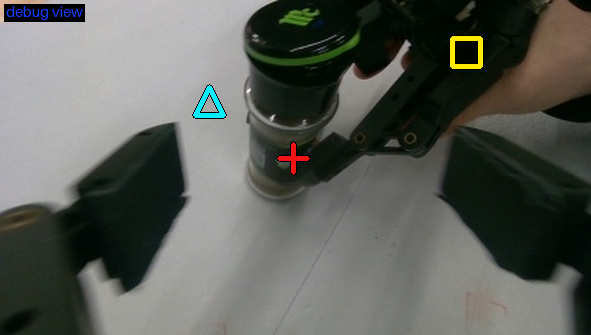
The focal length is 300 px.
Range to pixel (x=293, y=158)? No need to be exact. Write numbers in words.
Fifteen centimetres

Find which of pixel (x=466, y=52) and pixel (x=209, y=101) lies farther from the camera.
Pixel (x=209, y=101)

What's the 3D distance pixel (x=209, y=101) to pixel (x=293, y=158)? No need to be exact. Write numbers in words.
Eleven centimetres

